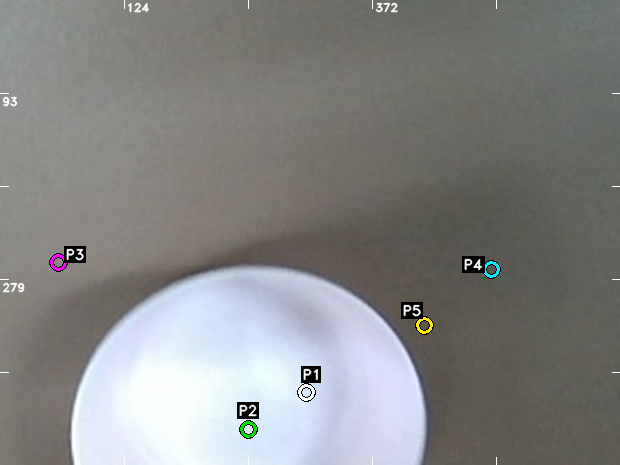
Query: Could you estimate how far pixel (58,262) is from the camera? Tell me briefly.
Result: Pixel (58,262) has a depth from the camera of 12 inches.
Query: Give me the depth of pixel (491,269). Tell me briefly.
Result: The depth at pixel (491,269) is 13 inches.
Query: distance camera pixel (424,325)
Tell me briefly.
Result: The camera sees pixel (424,325) at a depth of 13 inches.
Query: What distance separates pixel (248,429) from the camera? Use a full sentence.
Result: From where the picture was taken, pixel (248,429) is about 13 inches away.
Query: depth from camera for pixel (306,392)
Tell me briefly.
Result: Along the camera's viewing axis, pixel (306,392) is 13 inches out.
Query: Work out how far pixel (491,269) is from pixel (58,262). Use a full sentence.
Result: The direct distance between pixel (491,269) and pixel (58,262) works out to 6 inches.
